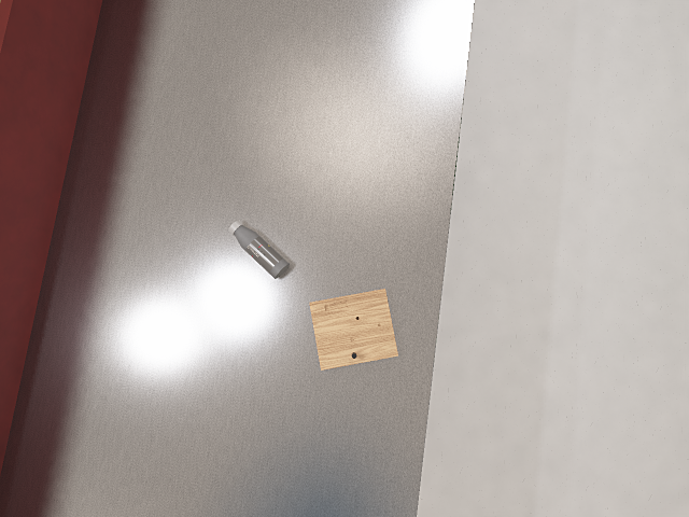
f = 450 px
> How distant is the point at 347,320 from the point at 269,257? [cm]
19.7 cm
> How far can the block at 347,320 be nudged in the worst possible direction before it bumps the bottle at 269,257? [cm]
8.3 cm
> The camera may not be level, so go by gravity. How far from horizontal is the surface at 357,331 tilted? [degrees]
0 degrees
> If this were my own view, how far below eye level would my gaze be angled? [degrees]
83 degrees
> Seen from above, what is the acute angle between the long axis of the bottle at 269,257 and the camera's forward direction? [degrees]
48 degrees
